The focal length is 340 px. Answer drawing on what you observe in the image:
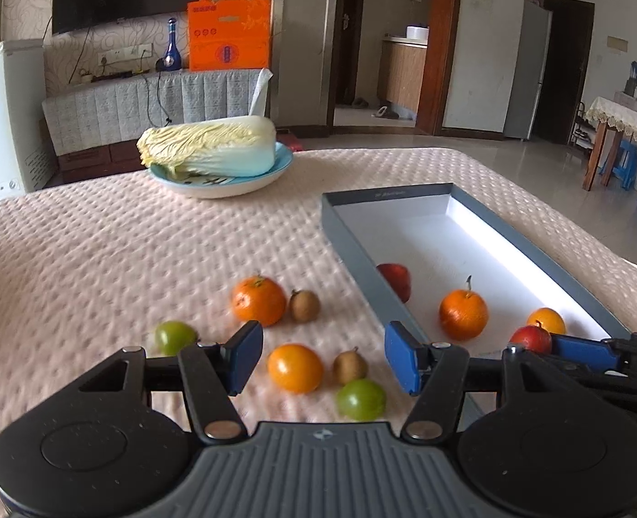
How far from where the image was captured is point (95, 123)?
4.414 feet

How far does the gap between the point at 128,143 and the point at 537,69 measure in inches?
139.23

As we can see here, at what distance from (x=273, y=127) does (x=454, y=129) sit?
264.5cm

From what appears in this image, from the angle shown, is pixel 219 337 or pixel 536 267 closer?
pixel 219 337

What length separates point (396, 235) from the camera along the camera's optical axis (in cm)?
35.6

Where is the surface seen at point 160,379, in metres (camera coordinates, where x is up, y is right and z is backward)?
(-0.034, -0.045, -0.085)

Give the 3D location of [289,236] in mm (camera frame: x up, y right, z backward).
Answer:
(24, -29, -351)

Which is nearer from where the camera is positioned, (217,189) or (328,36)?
(217,189)

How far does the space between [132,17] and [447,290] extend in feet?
6.80

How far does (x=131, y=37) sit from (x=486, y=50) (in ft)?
8.70

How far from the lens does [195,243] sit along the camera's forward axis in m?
0.33

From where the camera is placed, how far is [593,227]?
1.57 metres

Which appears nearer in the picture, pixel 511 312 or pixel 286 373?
pixel 286 373

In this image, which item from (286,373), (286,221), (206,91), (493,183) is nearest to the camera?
(286,373)

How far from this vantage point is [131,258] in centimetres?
30.2

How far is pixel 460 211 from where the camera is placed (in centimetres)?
38.1

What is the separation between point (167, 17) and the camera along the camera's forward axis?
1.44 metres

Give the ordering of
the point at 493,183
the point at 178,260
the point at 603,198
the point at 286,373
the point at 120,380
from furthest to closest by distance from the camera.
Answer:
the point at 603,198 > the point at 493,183 > the point at 178,260 > the point at 286,373 > the point at 120,380

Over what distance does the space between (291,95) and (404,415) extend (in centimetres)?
214.1

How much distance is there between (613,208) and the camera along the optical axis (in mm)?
1862

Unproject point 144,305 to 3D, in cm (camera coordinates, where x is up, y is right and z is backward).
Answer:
(-3.9, -14.4, -25.5)

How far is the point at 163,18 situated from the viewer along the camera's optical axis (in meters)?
1.44

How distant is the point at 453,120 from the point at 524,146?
99.6 centimetres
